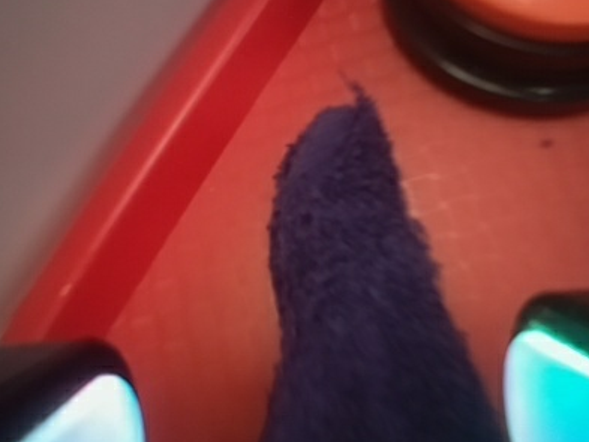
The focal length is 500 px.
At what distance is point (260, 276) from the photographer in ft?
0.439

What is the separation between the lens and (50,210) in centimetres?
13.4

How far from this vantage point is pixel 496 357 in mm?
119

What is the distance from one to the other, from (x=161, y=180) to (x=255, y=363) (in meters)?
0.054

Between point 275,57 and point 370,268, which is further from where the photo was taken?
point 275,57

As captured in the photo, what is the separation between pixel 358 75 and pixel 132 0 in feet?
0.209

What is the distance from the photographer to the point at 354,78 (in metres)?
0.141

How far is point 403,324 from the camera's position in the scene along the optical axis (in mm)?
110

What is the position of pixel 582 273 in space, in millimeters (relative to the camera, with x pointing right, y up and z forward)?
(73, -14, 120)

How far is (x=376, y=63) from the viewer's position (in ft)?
0.464

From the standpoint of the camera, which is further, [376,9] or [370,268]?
[376,9]

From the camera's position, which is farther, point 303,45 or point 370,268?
point 303,45

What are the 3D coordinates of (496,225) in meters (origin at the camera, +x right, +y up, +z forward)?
(0.053, -0.001, 0.126)

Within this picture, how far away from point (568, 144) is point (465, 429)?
0.259 ft

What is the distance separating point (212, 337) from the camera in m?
0.132

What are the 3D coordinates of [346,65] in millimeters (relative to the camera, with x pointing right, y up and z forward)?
(15, 46, 143)

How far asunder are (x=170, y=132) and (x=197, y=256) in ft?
0.113

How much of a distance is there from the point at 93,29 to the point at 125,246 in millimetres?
55

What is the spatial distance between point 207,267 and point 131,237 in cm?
2.1

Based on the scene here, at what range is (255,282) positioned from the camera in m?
0.134

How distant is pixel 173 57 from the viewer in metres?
0.141
